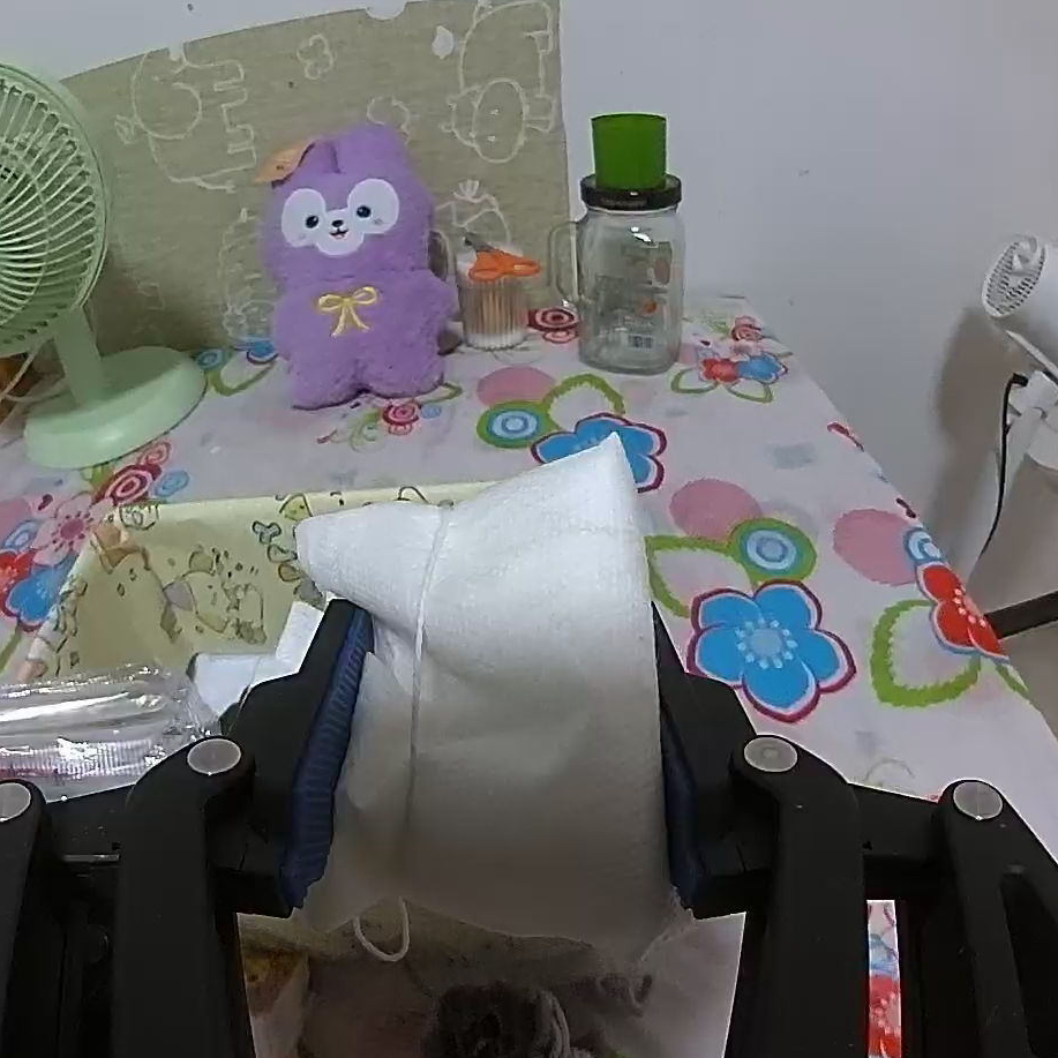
Query: In pixel coordinates, is x of the purple plush toy minus x of the green cap @ column 625, row 142 negative or positive?
Result: negative
Query: If the two objects switched spots, which would shift right in the camera's view, the purple plush toy or the green cap @ column 625, row 142?
Result: the purple plush toy
Query: Which item needs only a narrow doorway for the arm to carry it through, the purple plush toy or the green cap @ column 625, row 142?
Result: the green cap
Query: If both were equally far from the lens, would the green cap @ column 625, row 142 block more of the view behind it than the purple plush toy?
Result: no
